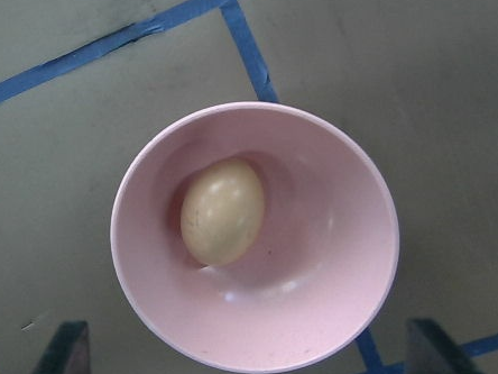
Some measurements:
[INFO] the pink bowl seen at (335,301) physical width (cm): 13.5
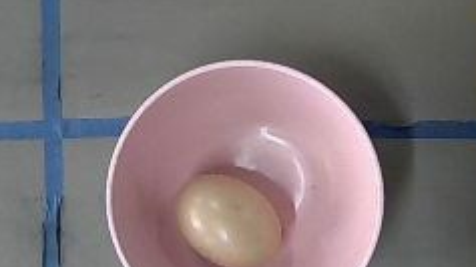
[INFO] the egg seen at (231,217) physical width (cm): 5.8
